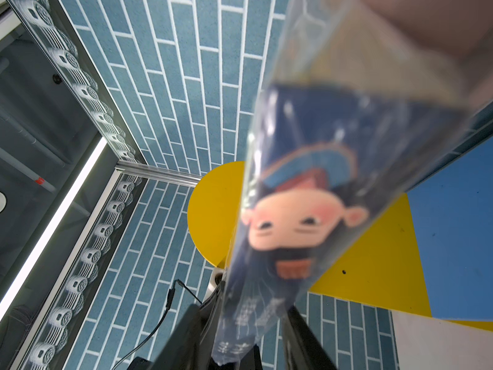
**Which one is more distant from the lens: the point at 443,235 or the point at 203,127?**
point at 203,127

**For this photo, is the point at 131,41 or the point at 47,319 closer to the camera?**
point at 131,41

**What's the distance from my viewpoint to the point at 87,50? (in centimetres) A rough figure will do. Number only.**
43

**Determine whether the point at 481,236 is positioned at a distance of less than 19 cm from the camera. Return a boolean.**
False

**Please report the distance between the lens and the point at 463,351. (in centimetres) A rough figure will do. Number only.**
39

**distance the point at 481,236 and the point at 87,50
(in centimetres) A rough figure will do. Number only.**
72

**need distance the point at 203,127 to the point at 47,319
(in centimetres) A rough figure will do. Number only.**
64

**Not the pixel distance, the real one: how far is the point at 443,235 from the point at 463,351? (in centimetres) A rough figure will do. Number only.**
25

